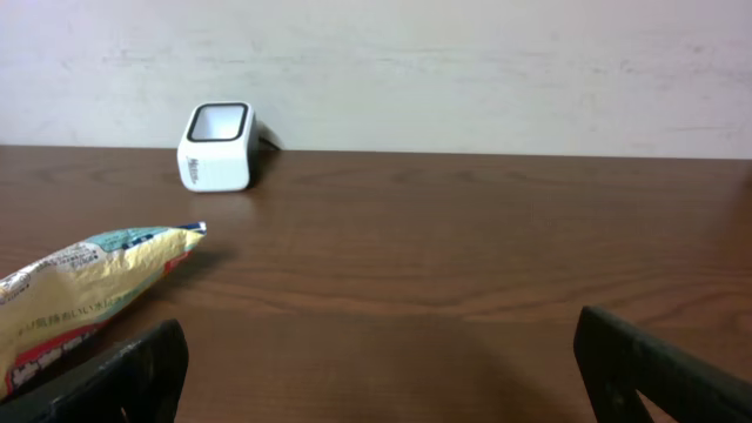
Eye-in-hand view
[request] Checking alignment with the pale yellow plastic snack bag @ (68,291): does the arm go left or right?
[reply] Left
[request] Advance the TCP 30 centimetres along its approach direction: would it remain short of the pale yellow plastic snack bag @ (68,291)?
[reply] No
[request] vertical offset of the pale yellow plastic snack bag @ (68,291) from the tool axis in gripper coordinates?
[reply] Down 8.2 centimetres
